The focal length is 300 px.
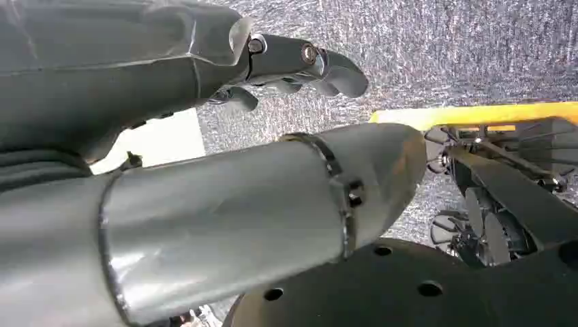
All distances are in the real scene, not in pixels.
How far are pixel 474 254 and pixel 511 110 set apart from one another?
23.1 cm

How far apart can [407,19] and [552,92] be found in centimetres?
23.9

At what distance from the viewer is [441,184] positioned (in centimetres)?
54.3

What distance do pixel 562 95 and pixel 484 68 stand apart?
0.338ft

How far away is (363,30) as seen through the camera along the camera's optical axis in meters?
0.55

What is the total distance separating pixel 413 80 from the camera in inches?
20.33

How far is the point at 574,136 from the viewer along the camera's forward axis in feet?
1.29

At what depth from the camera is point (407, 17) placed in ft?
1.63

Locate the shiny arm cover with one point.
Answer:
(225, 211)

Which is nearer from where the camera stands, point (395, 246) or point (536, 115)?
point (395, 246)

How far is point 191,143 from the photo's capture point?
1.03 metres

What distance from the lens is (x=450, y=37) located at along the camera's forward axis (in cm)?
46.3

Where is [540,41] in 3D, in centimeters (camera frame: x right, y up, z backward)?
(34.3, 16.8, -39.8)

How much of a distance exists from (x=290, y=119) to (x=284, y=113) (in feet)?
0.08

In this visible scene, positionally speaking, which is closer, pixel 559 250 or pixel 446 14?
pixel 559 250

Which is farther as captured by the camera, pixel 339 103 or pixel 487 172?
pixel 339 103

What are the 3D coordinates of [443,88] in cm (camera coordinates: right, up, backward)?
(25.8, 12.9, -48.9)

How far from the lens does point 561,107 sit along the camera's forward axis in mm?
401
